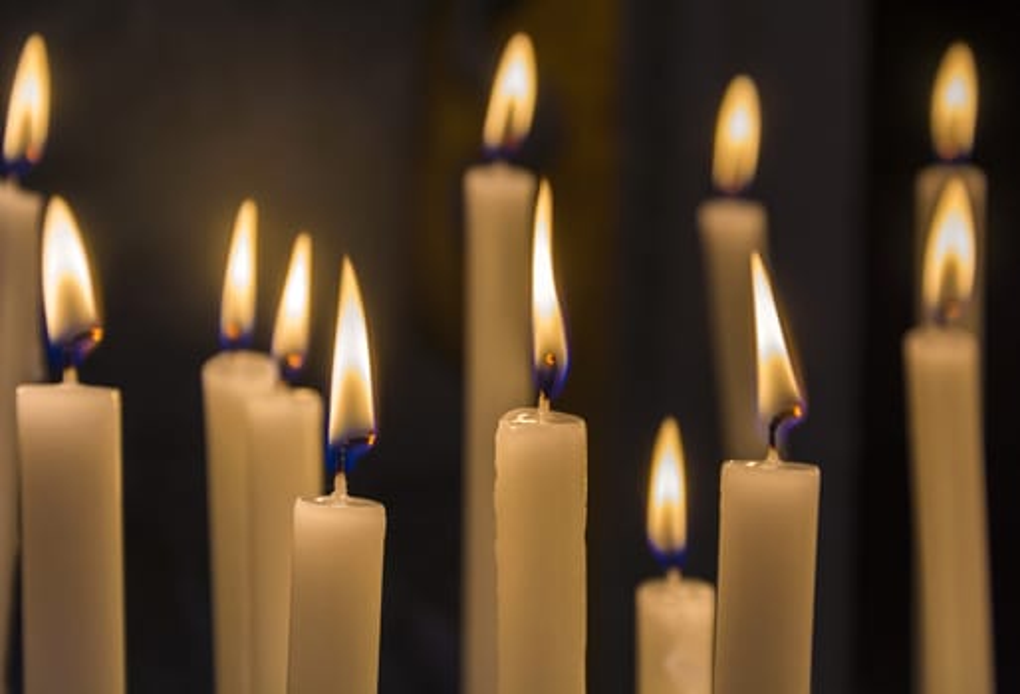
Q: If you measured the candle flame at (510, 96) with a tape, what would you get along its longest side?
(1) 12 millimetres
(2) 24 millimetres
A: 2
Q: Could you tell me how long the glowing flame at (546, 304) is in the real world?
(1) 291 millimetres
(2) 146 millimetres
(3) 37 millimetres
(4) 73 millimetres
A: 3
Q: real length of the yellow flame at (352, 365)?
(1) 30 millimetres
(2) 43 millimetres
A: 1
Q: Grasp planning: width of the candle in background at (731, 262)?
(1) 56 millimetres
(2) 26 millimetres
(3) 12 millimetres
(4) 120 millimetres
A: 3
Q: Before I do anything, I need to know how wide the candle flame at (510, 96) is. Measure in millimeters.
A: 9 millimetres
